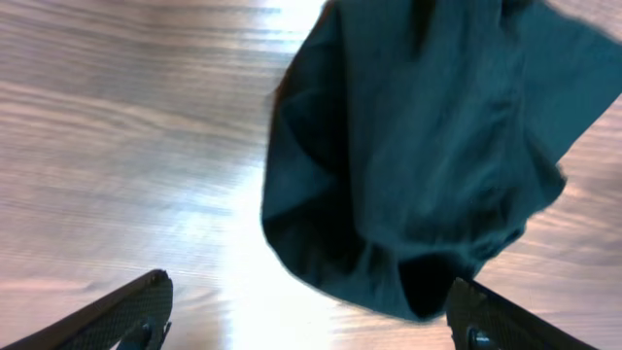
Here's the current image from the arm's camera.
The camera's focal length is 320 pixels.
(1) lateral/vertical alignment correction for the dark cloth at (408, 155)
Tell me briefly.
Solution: 2.0 inches to the right and 0.4 inches up.
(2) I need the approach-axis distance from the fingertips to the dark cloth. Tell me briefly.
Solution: It's 3.2 inches.
